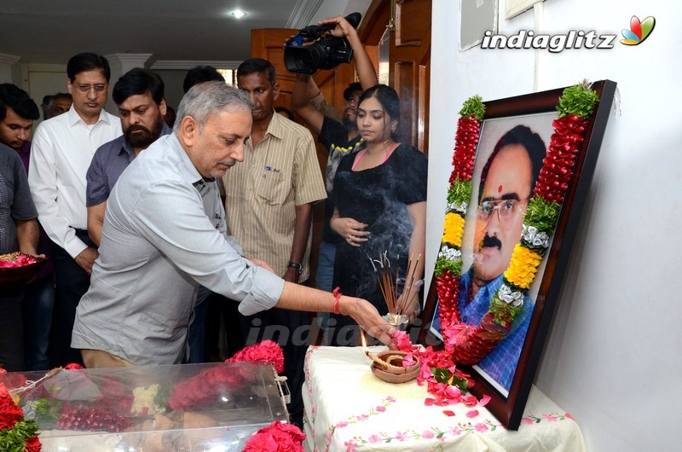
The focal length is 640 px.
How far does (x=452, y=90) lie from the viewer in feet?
7.36

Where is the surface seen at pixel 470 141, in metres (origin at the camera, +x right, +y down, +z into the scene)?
(0.38, -0.24, 1.85)

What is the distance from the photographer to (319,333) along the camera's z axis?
3.62 m

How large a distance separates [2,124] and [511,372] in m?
3.27

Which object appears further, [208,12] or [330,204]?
[208,12]

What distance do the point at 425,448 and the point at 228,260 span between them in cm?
80

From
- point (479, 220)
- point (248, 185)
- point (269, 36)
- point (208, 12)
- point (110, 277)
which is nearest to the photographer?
point (479, 220)

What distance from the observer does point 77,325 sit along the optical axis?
2.22 meters

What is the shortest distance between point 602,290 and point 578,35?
596 millimetres

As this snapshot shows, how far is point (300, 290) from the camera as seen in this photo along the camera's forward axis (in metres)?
1.88

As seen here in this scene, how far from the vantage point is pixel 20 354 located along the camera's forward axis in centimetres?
308

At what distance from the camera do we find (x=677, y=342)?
1.20m

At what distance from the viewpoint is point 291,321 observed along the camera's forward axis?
3.24 m

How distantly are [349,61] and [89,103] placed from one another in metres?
1.43

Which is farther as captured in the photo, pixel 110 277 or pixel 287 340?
pixel 287 340

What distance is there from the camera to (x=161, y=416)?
1.59 m

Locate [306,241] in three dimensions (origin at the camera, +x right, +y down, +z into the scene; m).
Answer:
(-0.18, 0.08, 3.30)

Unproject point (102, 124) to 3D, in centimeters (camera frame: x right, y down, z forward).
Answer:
(-133, -56, 354)

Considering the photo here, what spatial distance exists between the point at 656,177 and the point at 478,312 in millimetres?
590

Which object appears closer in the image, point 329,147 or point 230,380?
point 230,380

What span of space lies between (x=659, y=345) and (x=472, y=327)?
50cm

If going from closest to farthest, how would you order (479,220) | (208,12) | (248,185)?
(479,220), (248,185), (208,12)

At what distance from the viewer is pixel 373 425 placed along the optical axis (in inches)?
56.3
